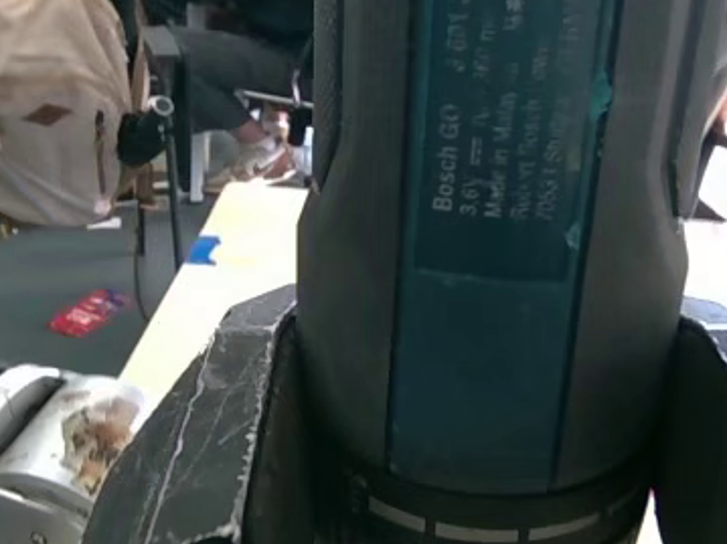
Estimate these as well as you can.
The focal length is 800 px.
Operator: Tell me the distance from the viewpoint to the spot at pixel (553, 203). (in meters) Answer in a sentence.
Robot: From the lens, the spot at pixel (553, 203) is about 0.062 m away.
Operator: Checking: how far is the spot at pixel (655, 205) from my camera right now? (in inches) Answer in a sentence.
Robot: The camera sees the spot at pixel (655, 205) at a depth of 2.5 in.
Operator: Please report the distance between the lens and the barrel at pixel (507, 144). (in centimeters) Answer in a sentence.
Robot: The barrel at pixel (507, 144) appears at a camera distance of 6.1 cm.
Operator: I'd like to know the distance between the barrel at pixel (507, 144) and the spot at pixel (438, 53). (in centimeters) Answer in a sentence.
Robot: A string stretched from the barrel at pixel (507, 144) to the spot at pixel (438, 53) would measure 0.9 cm.
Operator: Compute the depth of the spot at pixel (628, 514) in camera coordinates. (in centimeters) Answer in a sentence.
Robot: The estimated depth of the spot at pixel (628, 514) from the camera is 8.1 cm.
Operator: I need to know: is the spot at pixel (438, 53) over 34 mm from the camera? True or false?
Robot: true
